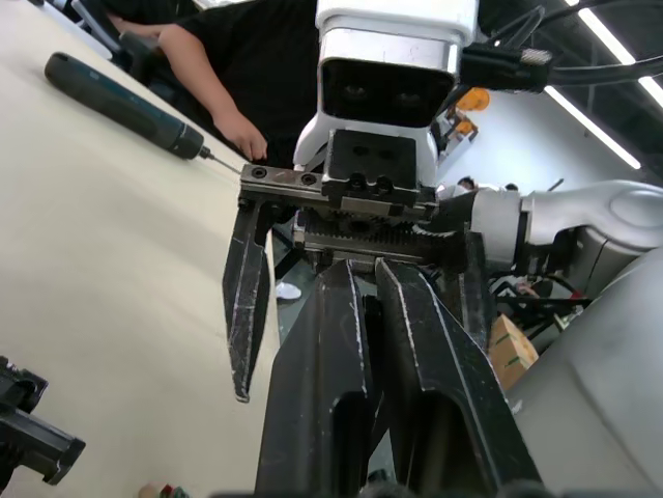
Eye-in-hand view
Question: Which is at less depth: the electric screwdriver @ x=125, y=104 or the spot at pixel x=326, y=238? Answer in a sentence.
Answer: Comparing the electric screwdriver @ x=125, y=104 and the spot at pixel x=326, y=238, the smaller distance from the camera belongs to the spot at pixel x=326, y=238.

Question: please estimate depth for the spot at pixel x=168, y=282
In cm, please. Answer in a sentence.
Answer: Looking through the camera, the spot at pixel x=168, y=282 is about 32.0 centimetres away.

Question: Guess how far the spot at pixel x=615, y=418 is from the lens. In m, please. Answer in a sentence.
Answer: The spot at pixel x=615, y=418 appears at a camera distance of 0.205 metres.

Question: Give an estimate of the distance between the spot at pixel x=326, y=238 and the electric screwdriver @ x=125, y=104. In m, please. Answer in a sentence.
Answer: The distance from the spot at pixel x=326, y=238 to the electric screwdriver @ x=125, y=104 is 0.401 metres.

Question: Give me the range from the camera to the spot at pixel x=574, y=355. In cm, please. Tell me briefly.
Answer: The spot at pixel x=574, y=355 sits 24.3 centimetres from the camera.

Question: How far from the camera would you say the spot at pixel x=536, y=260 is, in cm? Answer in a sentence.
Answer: From where the picture was taken, the spot at pixel x=536, y=260 is about 29.3 centimetres away.

